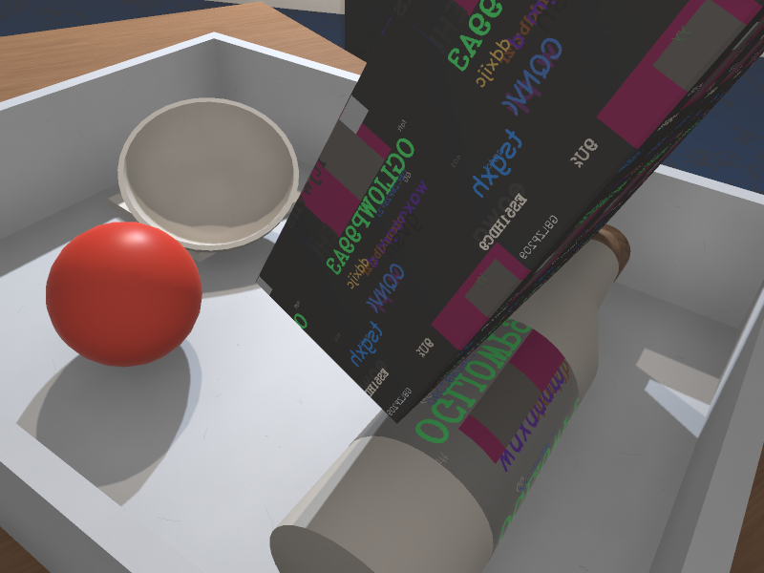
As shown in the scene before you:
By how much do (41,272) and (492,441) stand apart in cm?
27.7

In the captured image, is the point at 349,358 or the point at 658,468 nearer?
the point at 349,358

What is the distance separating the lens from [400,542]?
0.594 feet

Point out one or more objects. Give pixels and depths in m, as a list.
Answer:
- ball [123, 294]: 0.267 m
- bowl [208, 174]: 0.398 m

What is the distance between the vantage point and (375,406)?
0.295 metres

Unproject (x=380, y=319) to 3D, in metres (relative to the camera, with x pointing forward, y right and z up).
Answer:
(0.168, 0.000, -0.009)

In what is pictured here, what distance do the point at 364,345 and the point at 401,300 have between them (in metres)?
0.020

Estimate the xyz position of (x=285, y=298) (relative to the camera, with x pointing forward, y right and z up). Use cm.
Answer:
(18.4, -2.8, -0.3)

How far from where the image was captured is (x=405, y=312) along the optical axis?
16.2 cm

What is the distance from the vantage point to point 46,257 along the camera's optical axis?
0.372 meters

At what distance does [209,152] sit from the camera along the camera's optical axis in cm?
40.3

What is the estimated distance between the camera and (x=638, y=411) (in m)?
0.299

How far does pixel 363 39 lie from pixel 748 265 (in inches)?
66.89

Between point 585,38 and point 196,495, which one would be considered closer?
point 585,38

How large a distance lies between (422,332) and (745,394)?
4.80 inches

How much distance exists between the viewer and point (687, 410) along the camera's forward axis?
0.300 meters

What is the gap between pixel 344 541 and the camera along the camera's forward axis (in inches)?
7.03

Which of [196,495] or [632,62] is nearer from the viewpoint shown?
[632,62]
